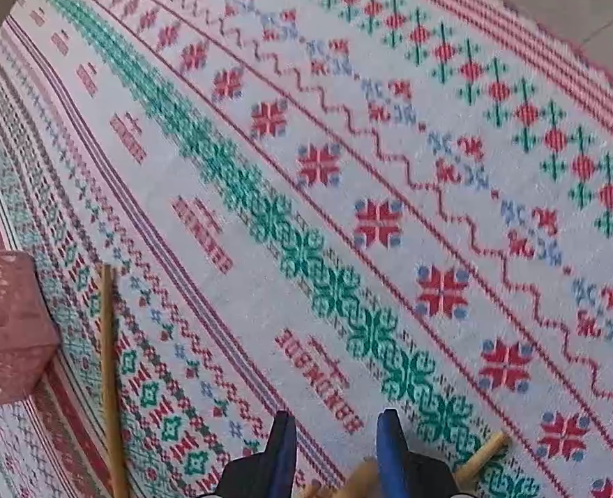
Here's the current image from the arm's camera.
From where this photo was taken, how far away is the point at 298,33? 15.1 cm
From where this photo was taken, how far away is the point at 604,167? 10.0 cm
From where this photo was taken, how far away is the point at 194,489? 15.6 cm
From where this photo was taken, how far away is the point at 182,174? 16.9 cm
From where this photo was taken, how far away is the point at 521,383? 10.7 cm
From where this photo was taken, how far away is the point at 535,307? 10.7 cm
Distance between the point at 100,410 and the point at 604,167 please 23.0 cm
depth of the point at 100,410 18.6 cm
